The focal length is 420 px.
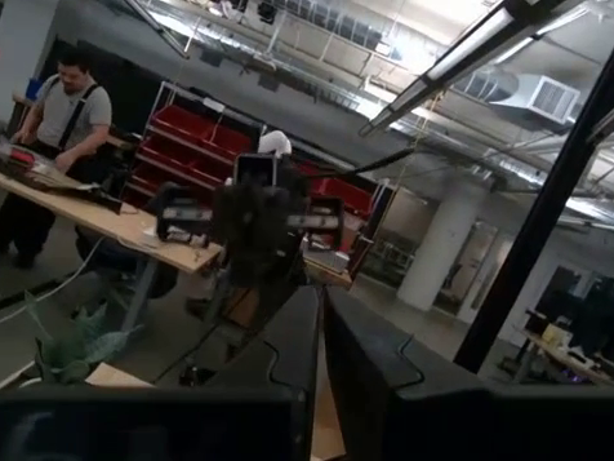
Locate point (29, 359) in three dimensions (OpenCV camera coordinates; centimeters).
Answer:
(-144.5, 67.1, 207.1)

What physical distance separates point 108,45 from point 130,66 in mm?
360

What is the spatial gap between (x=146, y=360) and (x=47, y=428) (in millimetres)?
2797

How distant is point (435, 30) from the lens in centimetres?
367.4

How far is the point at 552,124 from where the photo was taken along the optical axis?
4019mm

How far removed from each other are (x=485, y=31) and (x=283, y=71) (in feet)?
8.09

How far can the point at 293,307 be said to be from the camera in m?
0.09

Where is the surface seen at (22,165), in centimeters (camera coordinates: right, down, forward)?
(-168.7, -38.3, 237.6)

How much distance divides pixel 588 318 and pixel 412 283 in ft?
6.68

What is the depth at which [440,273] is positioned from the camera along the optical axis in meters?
5.07

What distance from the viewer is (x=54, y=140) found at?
2700mm

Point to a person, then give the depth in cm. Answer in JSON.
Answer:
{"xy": [65, 128], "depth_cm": 270.4}

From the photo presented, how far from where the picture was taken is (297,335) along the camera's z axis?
76 millimetres

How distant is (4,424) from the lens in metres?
0.03

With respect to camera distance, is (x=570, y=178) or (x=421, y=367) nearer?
(x=421, y=367)

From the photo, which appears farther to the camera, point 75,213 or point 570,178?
point 75,213

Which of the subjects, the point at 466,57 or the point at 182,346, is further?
the point at 466,57

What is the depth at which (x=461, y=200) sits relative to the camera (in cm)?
508.5
